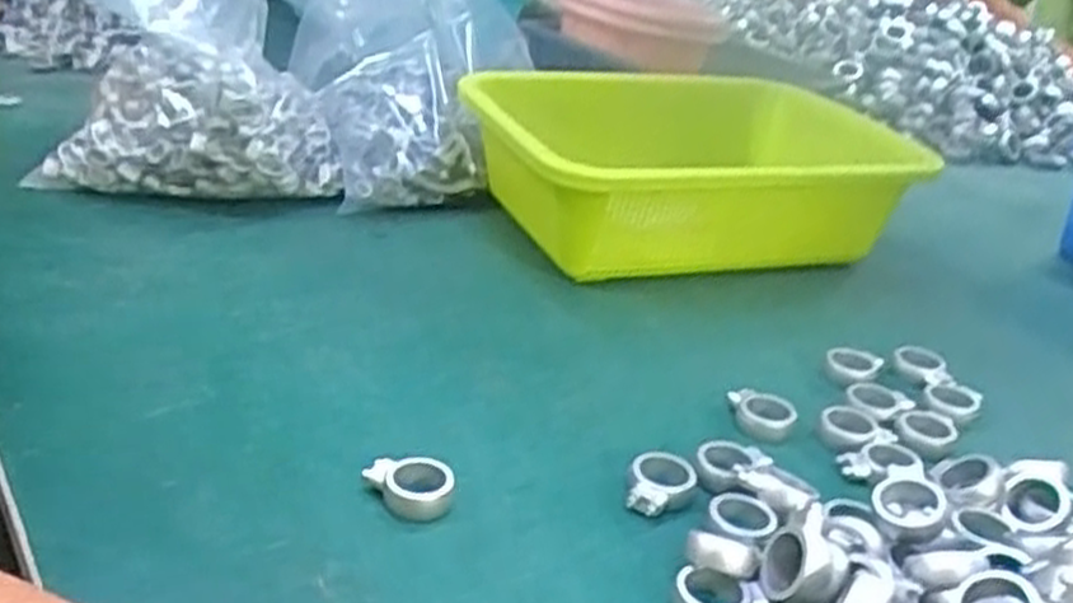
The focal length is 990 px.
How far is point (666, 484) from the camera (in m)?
0.380
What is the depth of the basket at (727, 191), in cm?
63.6
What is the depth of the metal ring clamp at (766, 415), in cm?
44.5
